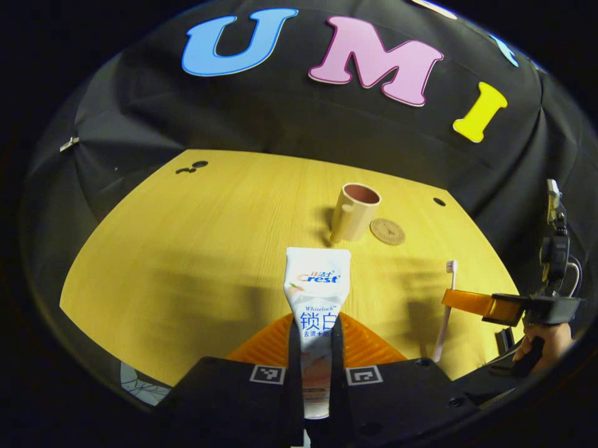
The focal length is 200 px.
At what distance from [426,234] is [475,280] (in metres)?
0.205

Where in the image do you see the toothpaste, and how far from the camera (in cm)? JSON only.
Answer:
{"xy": [316, 292], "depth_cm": 12.0}

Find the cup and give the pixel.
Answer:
(353, 213)

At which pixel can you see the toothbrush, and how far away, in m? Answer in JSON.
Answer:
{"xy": [443, 335], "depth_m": 0.204}

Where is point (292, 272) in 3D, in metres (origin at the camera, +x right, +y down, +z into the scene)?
(-0.005, 0.037, 0.130)

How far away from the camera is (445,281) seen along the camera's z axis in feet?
1.094

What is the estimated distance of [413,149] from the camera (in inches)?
22.27

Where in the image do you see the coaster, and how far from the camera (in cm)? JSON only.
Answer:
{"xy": [387, 230], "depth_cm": 44.0}

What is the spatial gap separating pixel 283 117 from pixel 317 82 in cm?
16.4

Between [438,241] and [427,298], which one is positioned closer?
[427,298]

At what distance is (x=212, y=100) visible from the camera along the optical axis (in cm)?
46.3

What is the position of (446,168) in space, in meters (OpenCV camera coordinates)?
(0.565, -0.256, 0.595)

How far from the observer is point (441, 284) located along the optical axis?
1.077 ft

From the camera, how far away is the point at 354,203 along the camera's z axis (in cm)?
34.3

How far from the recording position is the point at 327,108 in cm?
49.3

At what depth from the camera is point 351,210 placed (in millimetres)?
322

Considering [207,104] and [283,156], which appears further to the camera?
[283,156]

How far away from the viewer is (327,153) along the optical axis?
0.634 meters

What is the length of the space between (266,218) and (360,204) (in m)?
0.197

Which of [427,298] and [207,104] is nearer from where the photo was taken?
[427,298]

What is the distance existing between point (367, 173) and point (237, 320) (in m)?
0.658
